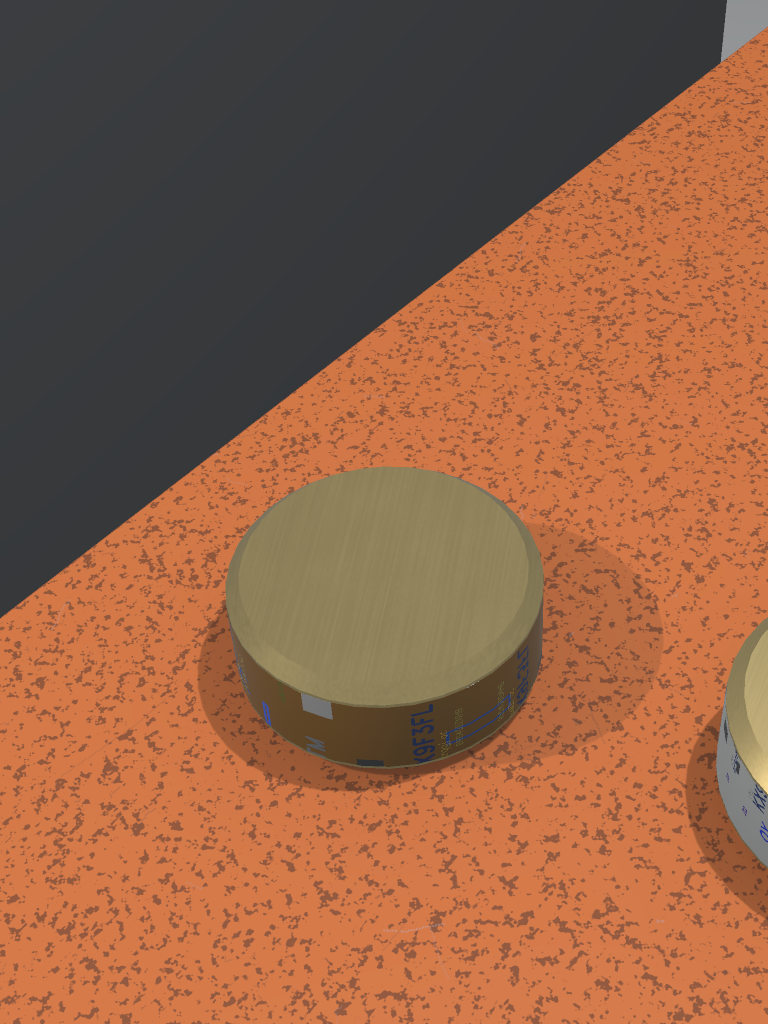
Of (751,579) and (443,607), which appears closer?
(443,607)

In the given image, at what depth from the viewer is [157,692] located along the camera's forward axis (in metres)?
0.46

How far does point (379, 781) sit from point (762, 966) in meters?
0.11

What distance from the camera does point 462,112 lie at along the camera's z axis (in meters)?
1.01

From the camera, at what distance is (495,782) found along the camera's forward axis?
0.43 metres

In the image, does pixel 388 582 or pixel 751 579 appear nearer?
pixel 388 582

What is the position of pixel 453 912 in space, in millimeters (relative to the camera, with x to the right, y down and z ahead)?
(17, 98, 409)

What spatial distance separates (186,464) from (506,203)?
0.974ft

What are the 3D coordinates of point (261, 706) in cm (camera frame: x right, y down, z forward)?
(-3.3, 5.2, 44.3)

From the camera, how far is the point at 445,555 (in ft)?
1.46

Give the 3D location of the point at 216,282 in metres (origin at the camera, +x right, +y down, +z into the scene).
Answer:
(-0.091, -0.125, 0.909)

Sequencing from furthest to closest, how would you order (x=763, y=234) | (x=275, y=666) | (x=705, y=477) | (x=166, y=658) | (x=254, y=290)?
1. (x=254, y=290)
2. (x=763, y=234)
3. (x=705, y=477)
4. (x=166, y=658)
5. (x=275, y=666)

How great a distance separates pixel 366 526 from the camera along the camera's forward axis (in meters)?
0.45

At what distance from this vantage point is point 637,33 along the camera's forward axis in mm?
1132

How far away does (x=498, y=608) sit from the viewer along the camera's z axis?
0.43m

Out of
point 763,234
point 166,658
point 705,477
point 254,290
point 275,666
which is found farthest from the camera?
point 254,290

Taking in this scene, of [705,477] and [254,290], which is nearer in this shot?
[705,477]

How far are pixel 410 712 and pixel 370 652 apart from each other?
18 millimetres

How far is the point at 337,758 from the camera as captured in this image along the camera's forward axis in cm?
43.6

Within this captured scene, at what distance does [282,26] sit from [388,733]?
1.744 ft

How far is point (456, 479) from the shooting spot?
0.46m

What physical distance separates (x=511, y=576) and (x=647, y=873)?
0.08m
